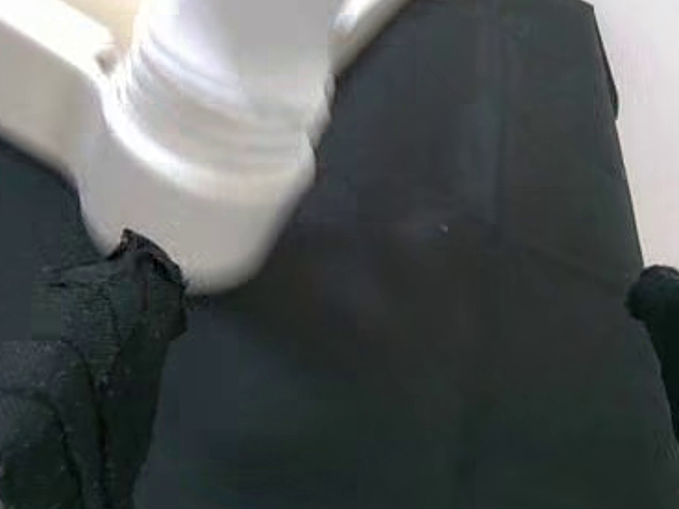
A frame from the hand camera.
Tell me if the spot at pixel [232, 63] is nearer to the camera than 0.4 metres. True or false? true
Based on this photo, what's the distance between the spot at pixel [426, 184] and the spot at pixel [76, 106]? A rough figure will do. 0.18 metres
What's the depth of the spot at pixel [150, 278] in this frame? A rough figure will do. 0.09 metres
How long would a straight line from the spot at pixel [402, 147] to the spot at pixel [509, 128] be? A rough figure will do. 0.09 metres
